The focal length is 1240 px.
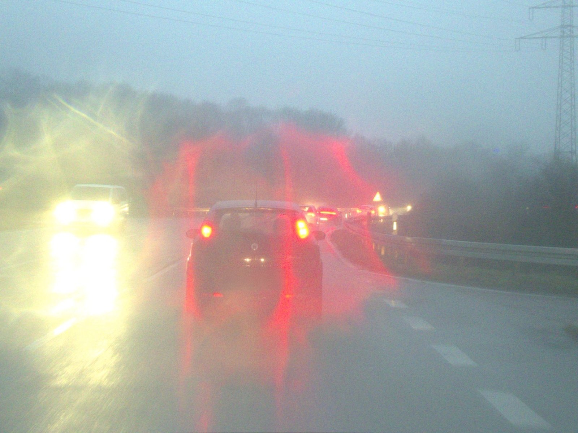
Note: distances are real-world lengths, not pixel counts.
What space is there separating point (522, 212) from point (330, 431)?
80.0 ft

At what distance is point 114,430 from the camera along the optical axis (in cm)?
770

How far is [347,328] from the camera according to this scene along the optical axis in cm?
1366

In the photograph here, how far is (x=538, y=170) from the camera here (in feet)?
103

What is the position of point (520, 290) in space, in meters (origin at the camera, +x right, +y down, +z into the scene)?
(4.22, 1.35, 22.72)

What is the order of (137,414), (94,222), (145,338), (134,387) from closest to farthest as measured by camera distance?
(137,414), (134,387), (145,338), (94,222)

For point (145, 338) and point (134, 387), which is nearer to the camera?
point (134, 387)

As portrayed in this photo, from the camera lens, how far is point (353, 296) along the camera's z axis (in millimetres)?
13699

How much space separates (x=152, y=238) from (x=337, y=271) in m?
2.07

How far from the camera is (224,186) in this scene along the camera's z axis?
1385cm

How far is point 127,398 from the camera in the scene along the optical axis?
9006 millimetres

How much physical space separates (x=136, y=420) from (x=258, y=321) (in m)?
5.91

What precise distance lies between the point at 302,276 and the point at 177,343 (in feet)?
5.28

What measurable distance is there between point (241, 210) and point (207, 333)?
1.41 meters

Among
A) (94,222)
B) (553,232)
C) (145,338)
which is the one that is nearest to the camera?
(145,338)

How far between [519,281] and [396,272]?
6.14 metres

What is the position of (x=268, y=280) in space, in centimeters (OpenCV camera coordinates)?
(-23, 70, 1370)

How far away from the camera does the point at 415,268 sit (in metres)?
26.5

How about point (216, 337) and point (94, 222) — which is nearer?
point (216, 337)

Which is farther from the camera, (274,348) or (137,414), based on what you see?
(274,348)

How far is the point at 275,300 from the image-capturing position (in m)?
13.7

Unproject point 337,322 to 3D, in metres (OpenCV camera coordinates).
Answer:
(0.53, 1.16, 13.65)

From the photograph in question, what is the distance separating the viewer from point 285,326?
13674 mm
